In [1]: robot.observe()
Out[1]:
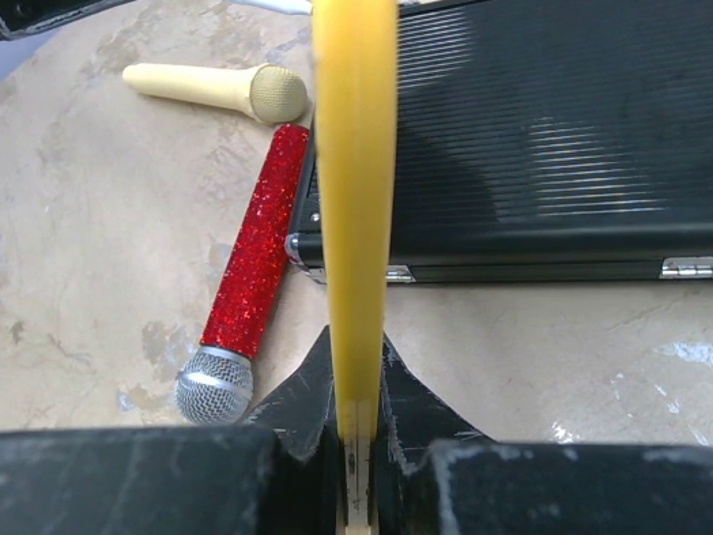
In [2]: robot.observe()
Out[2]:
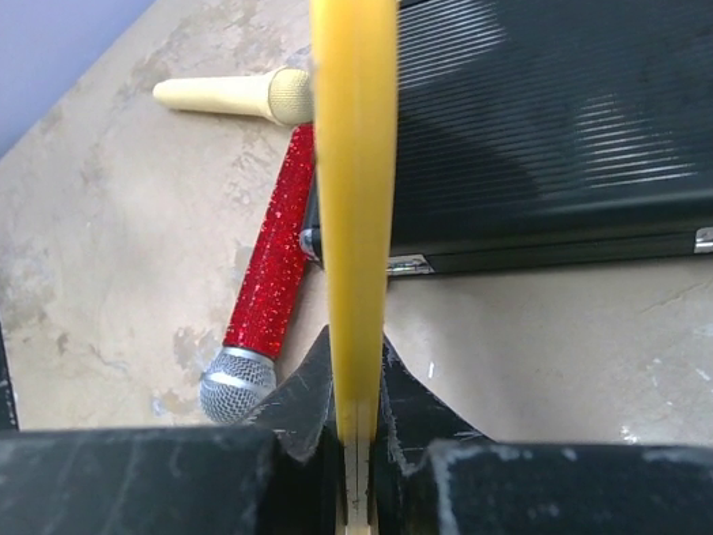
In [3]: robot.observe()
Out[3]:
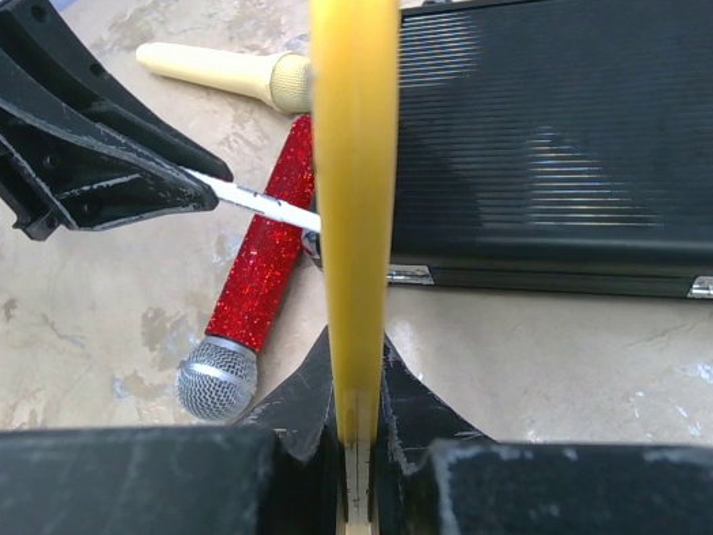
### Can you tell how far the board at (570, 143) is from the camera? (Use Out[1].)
29.5 cm.

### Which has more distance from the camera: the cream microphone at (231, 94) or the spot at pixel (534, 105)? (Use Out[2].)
The cream microphone at (231, 94).

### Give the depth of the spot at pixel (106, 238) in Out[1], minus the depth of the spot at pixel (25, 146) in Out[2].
-24.4 cm.

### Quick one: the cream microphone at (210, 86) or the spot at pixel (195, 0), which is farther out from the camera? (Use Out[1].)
The spot at pixel (195, 0).

